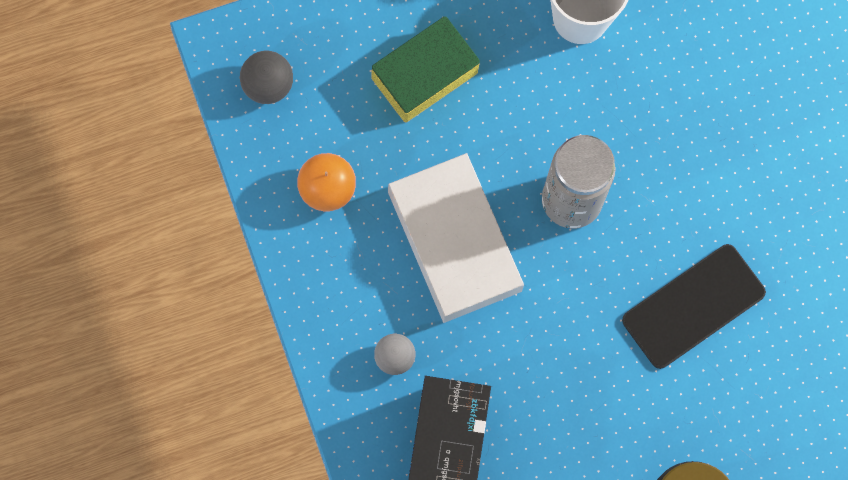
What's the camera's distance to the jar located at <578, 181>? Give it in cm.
About 246 centimetres
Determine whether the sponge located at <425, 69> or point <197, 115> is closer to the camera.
The sponge located at <425, 69>
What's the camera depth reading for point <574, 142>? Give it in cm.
About 247 centimetres
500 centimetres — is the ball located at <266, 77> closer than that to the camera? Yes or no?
Yes
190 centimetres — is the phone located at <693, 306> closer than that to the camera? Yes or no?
No
